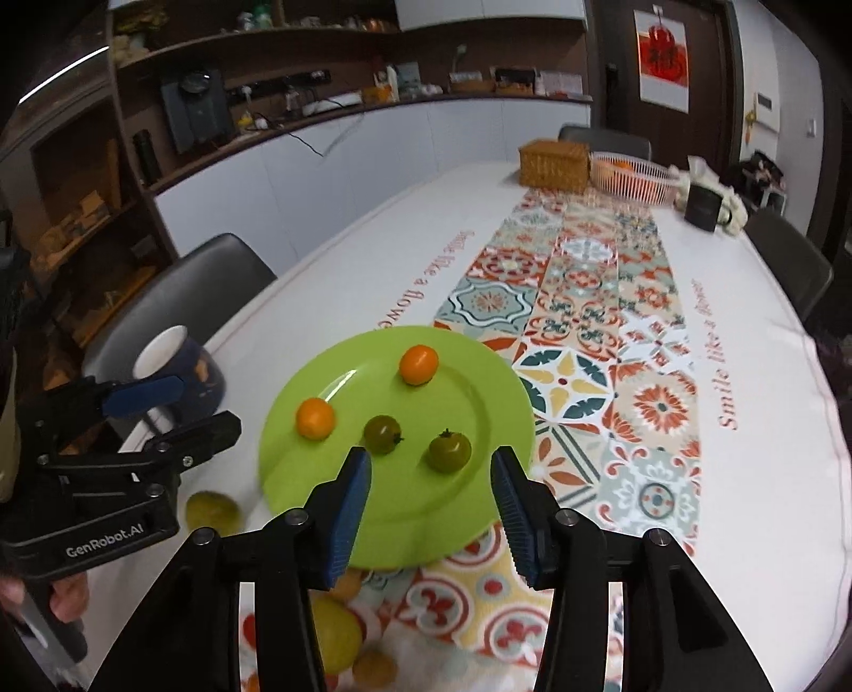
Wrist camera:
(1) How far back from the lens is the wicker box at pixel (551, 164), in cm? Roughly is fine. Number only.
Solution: 60
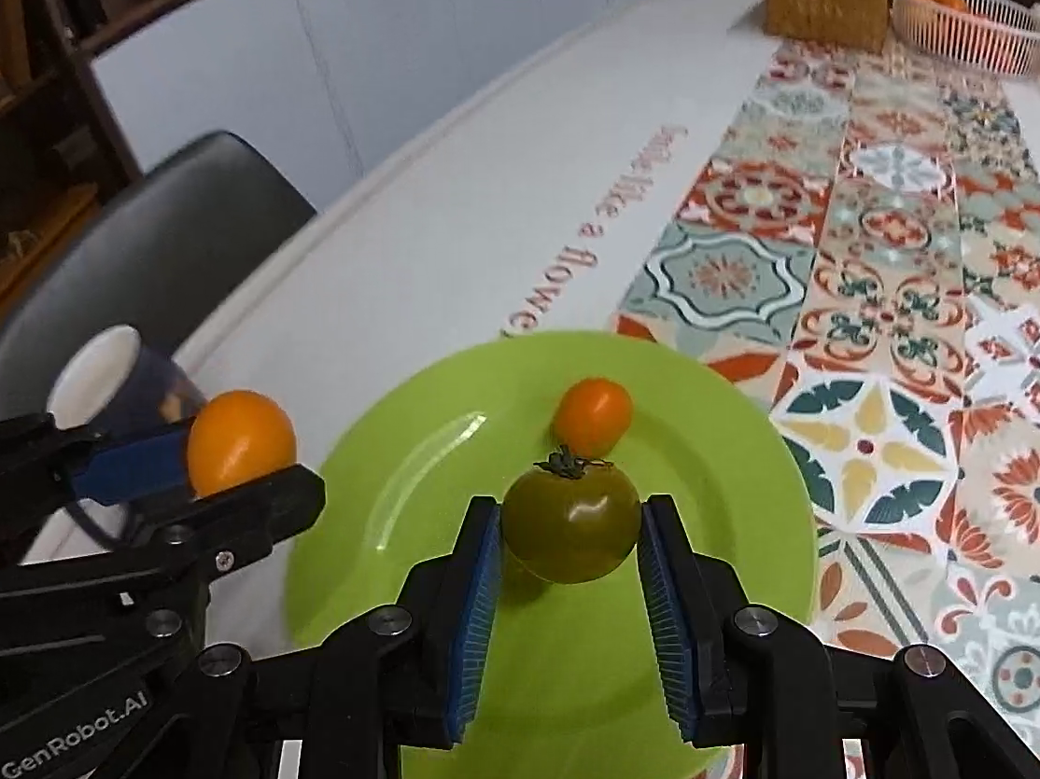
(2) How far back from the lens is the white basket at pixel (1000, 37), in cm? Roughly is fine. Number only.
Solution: 48
